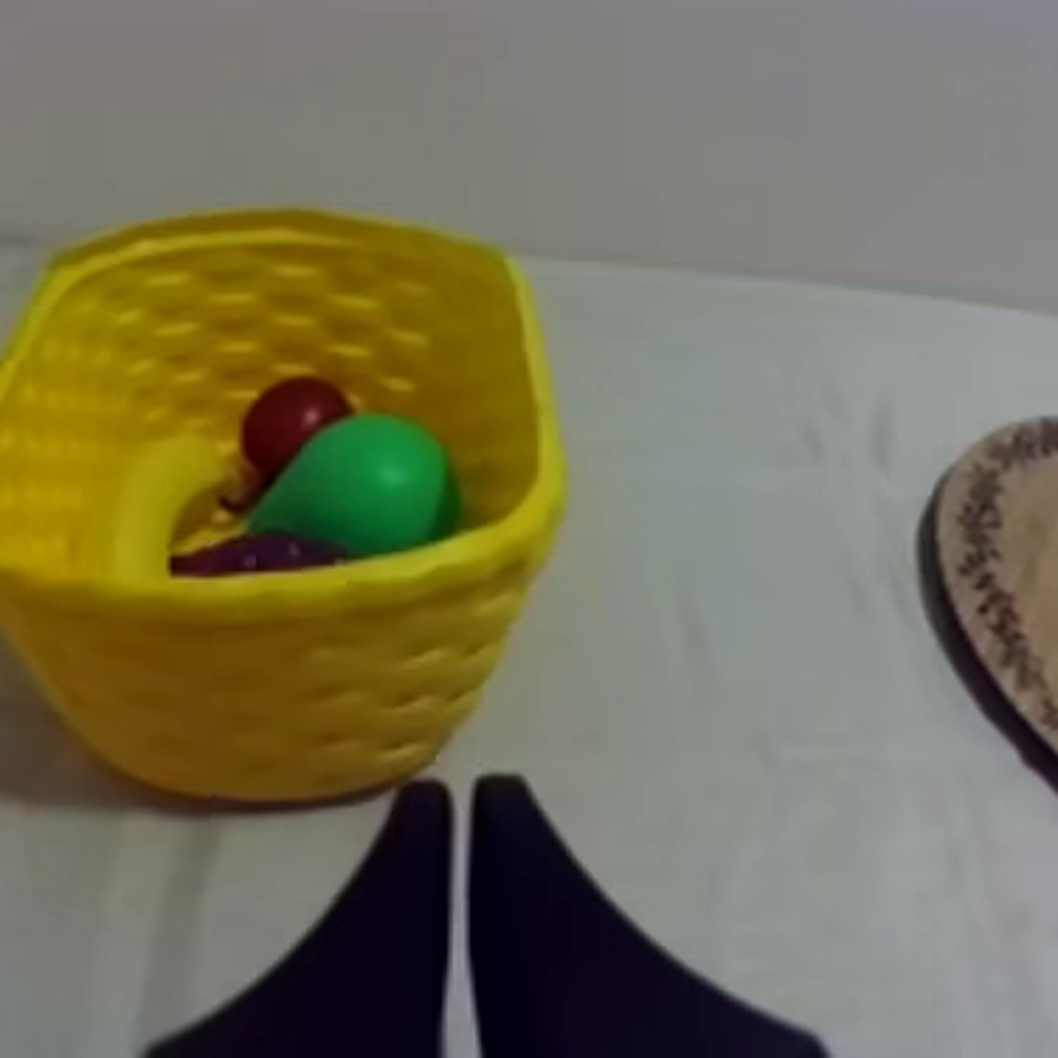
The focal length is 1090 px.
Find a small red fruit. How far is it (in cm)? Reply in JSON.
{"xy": [291, 423], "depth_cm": 43.1}
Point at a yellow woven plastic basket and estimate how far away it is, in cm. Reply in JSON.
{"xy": [254, 651], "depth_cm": 28.1}
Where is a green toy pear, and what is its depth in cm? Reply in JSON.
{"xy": [364, 485], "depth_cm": 37.8}
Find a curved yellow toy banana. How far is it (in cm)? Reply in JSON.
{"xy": [164, 502], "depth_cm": 44.5}
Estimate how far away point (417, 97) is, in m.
0.62
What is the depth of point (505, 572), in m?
0.30
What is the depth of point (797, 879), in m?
0.33
